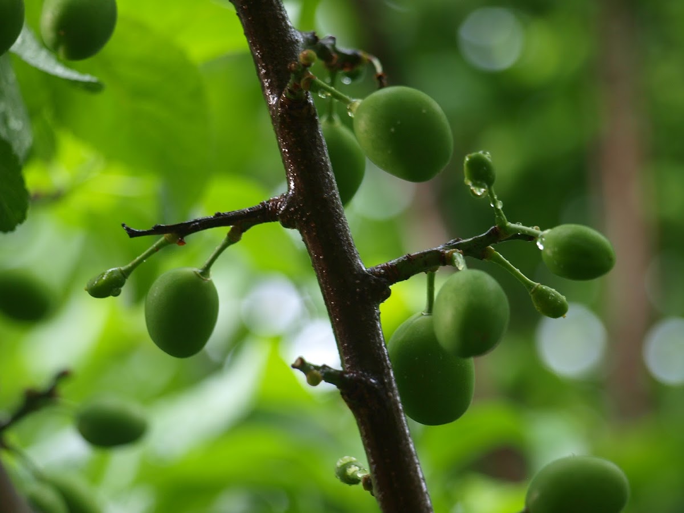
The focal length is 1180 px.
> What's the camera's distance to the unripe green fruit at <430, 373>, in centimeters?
24.5 cm
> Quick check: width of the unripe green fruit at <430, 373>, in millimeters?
16 mm
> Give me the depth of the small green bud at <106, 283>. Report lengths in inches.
9.9 in
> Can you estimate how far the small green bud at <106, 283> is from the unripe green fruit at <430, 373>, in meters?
0.071 m
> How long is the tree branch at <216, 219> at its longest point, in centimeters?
3.2 cm
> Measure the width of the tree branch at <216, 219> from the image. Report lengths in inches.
0.1 in
